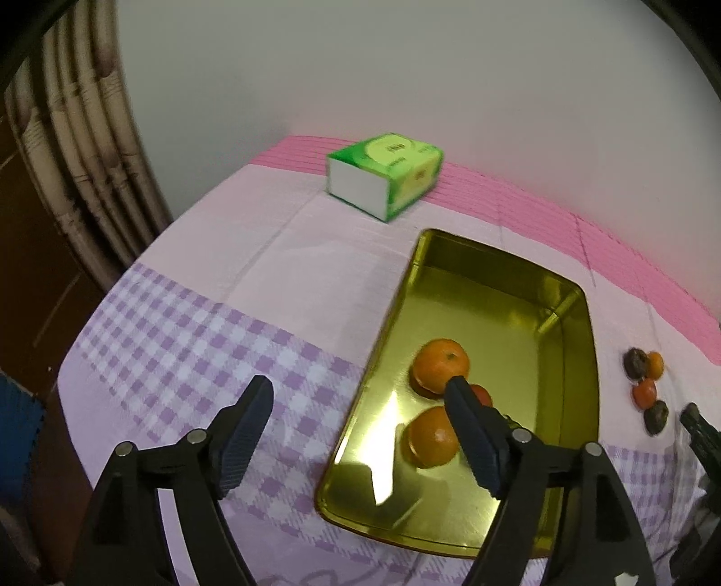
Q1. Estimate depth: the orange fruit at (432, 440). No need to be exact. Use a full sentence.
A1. The distance between the camera and the orange fruit at (432, 440) comes out to 0.15 meters.

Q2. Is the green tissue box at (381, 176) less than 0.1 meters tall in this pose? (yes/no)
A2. Yes.

